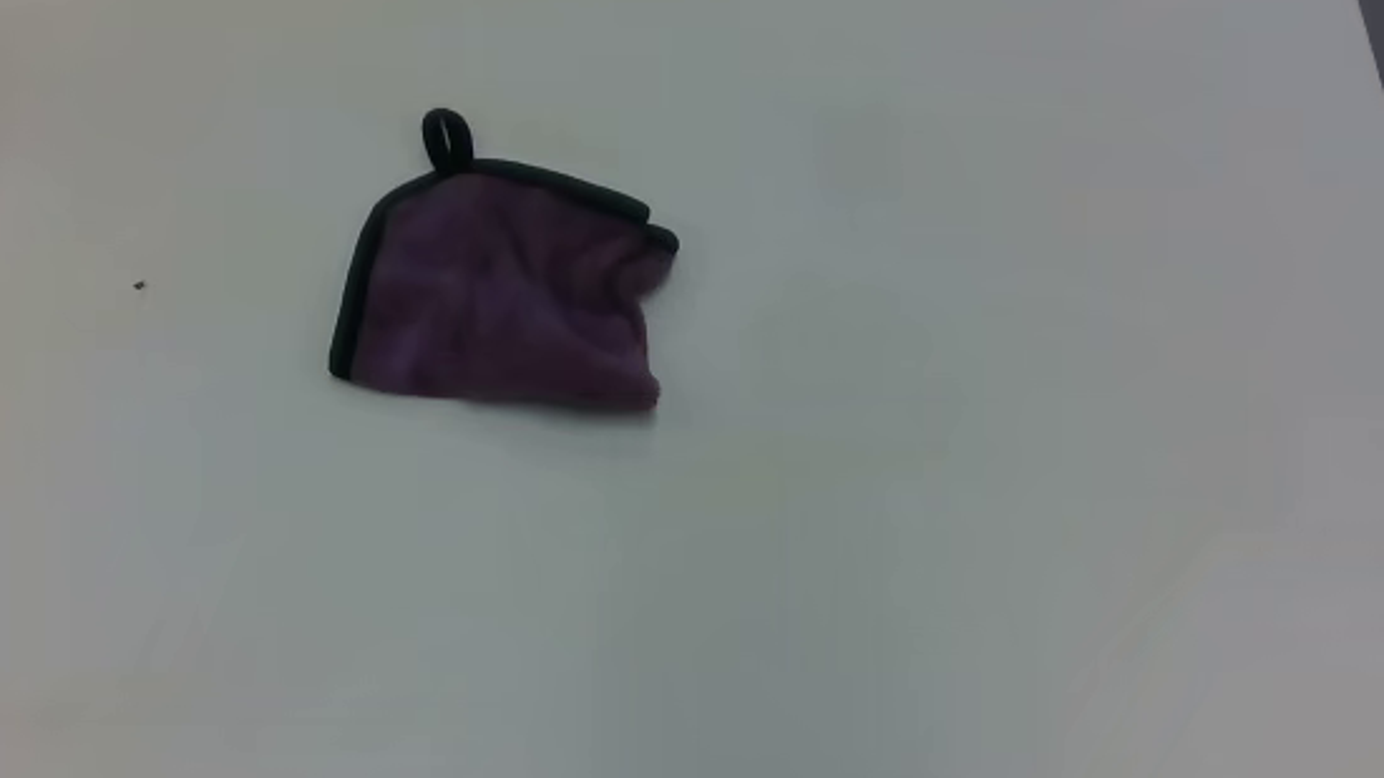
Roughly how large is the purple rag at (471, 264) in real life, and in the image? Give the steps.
Real size ~ 10.7 cm
Edges: (361, 238), (637, 304)
Size in pixels = sqrt((637 - 361)**2 + (304 - 238)**2) = 284 px
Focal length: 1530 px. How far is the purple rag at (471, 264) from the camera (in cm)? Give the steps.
Distance = focal length * real size / size in pixels = 1530 * 10.7 / 284 = 57.6 cm
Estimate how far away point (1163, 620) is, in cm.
52.5
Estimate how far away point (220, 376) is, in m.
0.560
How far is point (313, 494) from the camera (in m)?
0.535
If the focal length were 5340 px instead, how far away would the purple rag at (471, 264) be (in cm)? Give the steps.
Distance = focal length * real size / size in pixels = 5340 * 10.7 / 284 = 201.2 cm
